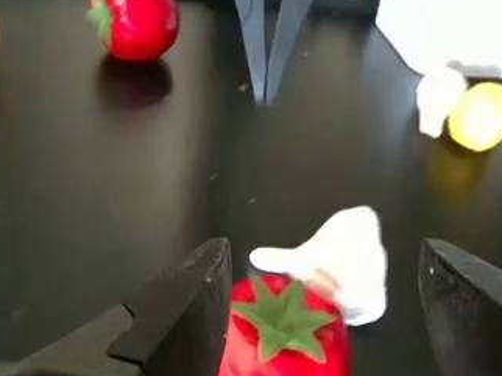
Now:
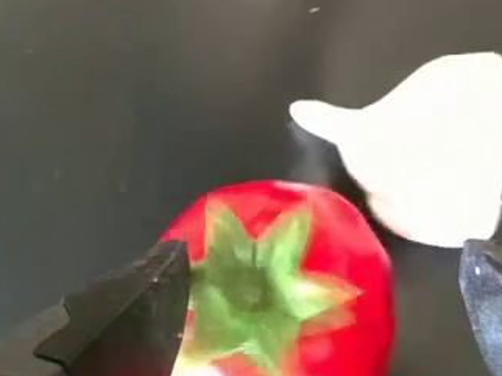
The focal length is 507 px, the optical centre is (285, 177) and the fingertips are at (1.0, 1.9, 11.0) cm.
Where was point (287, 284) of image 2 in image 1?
[300, 315]
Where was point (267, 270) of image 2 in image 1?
[287, 310]
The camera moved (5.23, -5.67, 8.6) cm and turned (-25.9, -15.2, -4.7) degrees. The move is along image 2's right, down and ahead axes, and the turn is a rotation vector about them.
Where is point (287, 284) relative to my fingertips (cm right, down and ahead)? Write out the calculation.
In image 1: (300, 315)
Lens distortion: small
Corrected for the turn = (300, 315) rotated by (25.9, 15.2, 4.7) degrees = (437, 88)
Disparity in y = 88 − 284 = -196 px
Pixels from centre = 88 − 177 = -89 px
Depth = (focal length × move down − pixels from centre × move ahead) / disparity = (507 × (-5.67) − (-89) × 8.6) / (-196) = (-2874.69 − (-765.4)) / (-196) = -2109.29 / (-196) = 10.8 cm
Right of the camera = (x − centre x) × depth / focal length = (287 − 285) × 10.8 / 507 = 0.0 cm
Down from the camera = (y − centre y) × depth / focal length = (284 − 177) × 10.8 / 507 = 2.3 cm
From the fingertips = (right, down, depth) − fingertips = (0.0, 2.3, 10.8) − (1.0, 1.9, 11.0) = (-1.0, 0.4, -0.2) cm
Between the fingers? yes
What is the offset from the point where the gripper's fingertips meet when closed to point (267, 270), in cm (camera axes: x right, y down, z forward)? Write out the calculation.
In image 1: (287, 310)
Lens distortion: small
Corrected for the turn = (287, 310) rotated by (25.9, 15.2, 4.7) degrees = (424, 82)
Disparity in y = 82 − 270 = -188 px
Pixels from centre = 82 − 177 = -95 px
Depth = (focal length × move down − pixels from centre × move ahead) / disparity = (507 × (-5.67) − (-95) × 8.6) / (-188) = (-2874.69 − (-817)) / (-188) = -2057.69 / (-188) = 10.9 cm
Right of the camera = (x − centre x) × depth / focal length = (267 − 285) × 10.9 / 507 = -0.4 cm
Down from the camera = (y − centre y) × depth / focal length = (270 − 177) × 10.9 / 507 = 2.0 cm
From the fingertips = (right, down, depth) − fingertips = (-0.4, 2.0, 10.9) − (1.0, 1.9, 11.0) = (-1.4, 0.1, -0.1) cm
Between the fingers? yes
